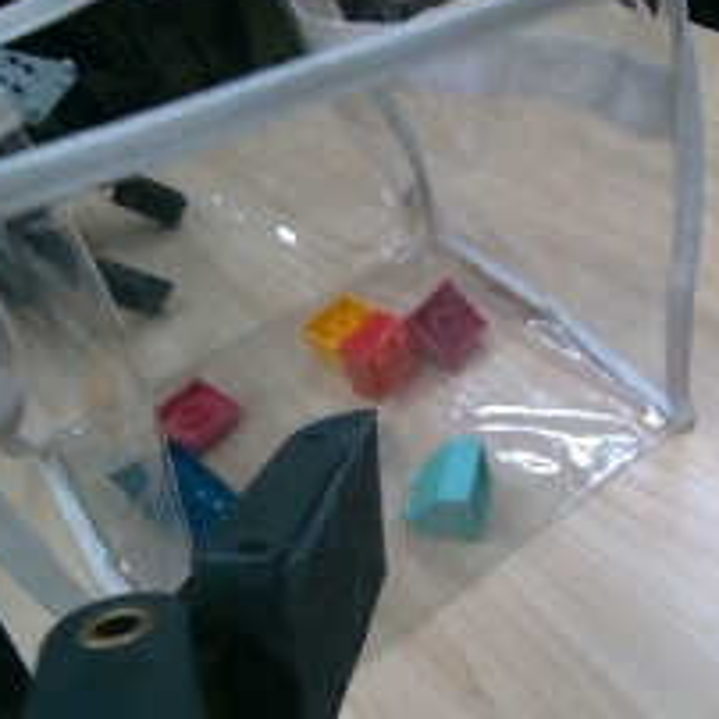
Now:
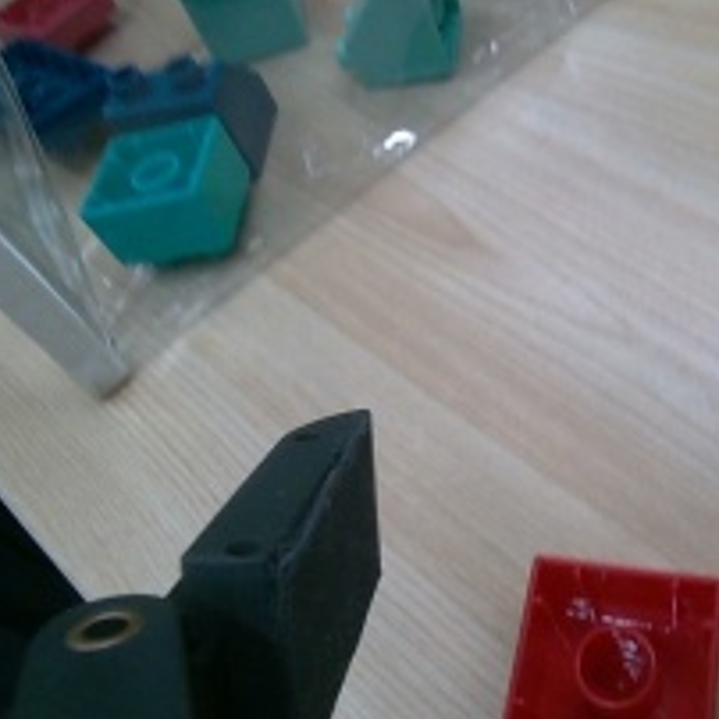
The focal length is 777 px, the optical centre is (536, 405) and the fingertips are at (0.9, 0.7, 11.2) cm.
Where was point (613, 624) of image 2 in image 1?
out of view
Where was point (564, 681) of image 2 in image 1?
out of view
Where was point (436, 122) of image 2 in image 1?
[465, 579]
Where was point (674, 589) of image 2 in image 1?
out of view
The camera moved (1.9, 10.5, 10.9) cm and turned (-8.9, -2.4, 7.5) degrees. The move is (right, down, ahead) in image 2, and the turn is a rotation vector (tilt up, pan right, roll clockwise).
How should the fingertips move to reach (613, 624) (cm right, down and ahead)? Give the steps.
Match in image 1: out of view, so can't triangulate
Depth by eye ≈ 13.4 cm
Right of the camera = (x - centre x) * depth / focal length = (613 - 536) * 13.4 / 777 = 1.3 cm
Down from the camera = (y - centre y) * depth / focal length = (624 - 405) * 13.4 / 777 = 3.8 cm
Offset = (right, down, depth) - fingertips = (1.3, 3.8, 13.4) - (0.9, 0.7, 11.2) = (0.4, 3.1, 2.2) cm
Between the fingers? no
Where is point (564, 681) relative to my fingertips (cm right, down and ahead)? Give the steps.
Match in image 1: out of view, so can't triangulate
Depth by eye ≈ 13.3 cm
Right of the camera = (x - centre x) * depth / focal length = (564 - 536) * 13.3 / 777 = 0.5 cm
Down from the camera = (y - centre y) * depth / focal length = (681 - 405) * 13.3 / 777 = 4.7 cm
Offset = (right, down, depth) - fingertips = (0.5, 4.7, 13.3) - (0.9, 0.7, 11.2) = (-0.4, 4.0, 2.1) cm
Between the fingers? no
